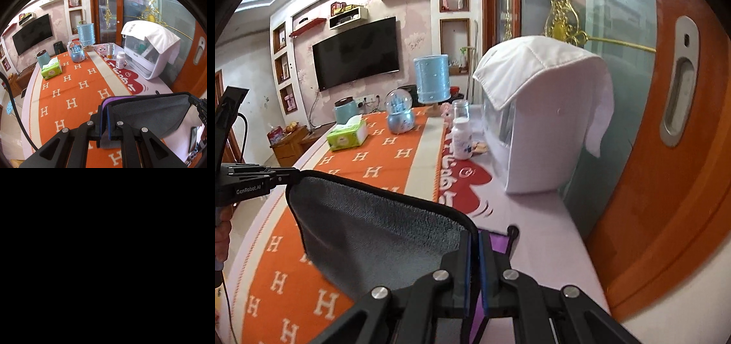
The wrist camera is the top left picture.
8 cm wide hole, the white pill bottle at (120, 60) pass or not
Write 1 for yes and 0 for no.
1
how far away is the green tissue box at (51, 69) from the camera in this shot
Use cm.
about 39.7 cm
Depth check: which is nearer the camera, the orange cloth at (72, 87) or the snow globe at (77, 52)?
the orange cloth
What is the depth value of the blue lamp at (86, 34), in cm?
about 50.2 cm
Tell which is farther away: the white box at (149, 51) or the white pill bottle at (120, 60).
the white pill bottle
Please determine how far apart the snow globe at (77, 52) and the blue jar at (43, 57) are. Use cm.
about 28.2 cm
